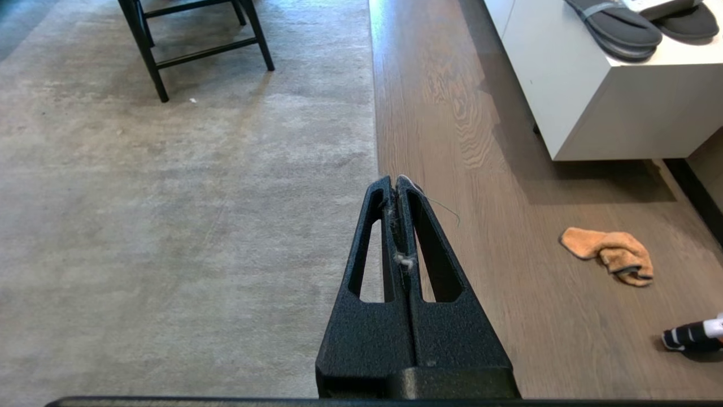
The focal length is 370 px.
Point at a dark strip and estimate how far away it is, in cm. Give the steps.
Position in the image: (201, 54)
Endpoints: (157, 66), (256, 39)
Span in the image = √((256 - 157)² + (66 - 39)²) = 103 px
Real span ≈ 34.5 cm
Distance = focal length × real span / span in the image = 370 × 34.5 / 103 = 123.9 cm
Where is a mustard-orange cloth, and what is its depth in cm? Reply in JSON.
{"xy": [623, 255], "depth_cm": 90.4}
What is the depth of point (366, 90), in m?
1.33
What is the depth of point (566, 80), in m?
0.92
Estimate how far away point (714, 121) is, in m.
0.88
